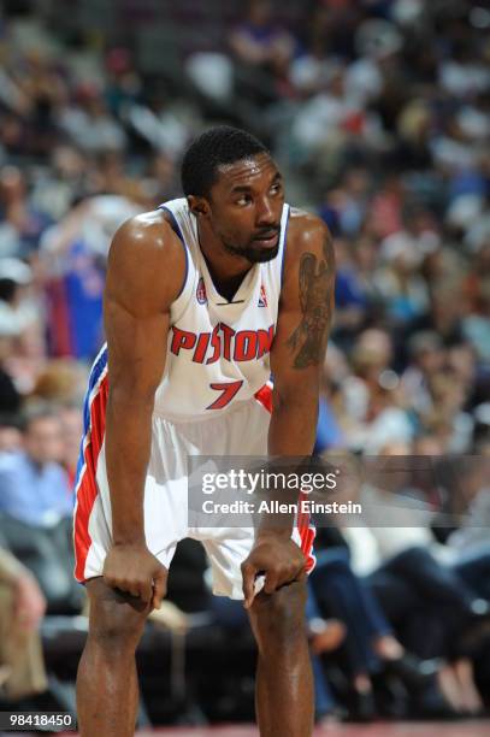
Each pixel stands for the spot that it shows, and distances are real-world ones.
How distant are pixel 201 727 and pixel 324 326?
4.94m

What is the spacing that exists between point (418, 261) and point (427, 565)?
27.1ft

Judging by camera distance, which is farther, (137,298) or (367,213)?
(367,213)

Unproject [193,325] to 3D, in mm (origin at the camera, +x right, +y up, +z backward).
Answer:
(-138, 114, -6875)

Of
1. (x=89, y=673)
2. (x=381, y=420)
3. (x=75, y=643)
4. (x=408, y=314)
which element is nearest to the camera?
(x=89, y=673)

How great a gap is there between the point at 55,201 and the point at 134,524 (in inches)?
466

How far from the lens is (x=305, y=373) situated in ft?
22.9

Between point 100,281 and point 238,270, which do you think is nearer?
point 238,270

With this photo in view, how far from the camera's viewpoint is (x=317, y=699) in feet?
38.4

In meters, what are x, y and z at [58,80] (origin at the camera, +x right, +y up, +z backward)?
(-1.58, 2.45, -21.83)

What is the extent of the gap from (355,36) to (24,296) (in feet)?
41.8

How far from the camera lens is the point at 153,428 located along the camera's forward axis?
747cm

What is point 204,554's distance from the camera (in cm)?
1205

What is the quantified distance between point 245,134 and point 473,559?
21.0 ft

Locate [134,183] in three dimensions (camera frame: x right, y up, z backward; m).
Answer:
(-0.80, 1.34, -18.59)

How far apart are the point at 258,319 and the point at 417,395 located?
10218 millimetres

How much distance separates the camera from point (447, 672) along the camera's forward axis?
41.0 feet

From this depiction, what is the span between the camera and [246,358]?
278 inches

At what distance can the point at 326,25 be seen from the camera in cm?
2633

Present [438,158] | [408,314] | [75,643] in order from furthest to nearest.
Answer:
[438,158]
[408,314]
[75,643]

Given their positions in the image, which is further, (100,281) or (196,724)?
(100,281)

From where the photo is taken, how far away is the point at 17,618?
35.0 feet

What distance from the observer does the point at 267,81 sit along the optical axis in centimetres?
2570
